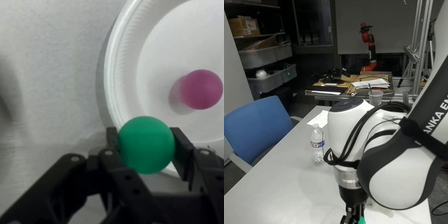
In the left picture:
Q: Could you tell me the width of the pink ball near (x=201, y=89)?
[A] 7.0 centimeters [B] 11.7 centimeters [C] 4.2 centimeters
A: [C]
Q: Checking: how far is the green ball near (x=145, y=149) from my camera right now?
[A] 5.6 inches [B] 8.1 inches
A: [A]
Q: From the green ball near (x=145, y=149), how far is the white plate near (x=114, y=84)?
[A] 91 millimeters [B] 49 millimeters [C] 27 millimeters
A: [A]
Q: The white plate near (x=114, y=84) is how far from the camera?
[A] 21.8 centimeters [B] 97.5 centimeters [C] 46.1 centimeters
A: [A]
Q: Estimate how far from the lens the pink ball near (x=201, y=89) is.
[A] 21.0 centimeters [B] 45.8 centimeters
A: [A]
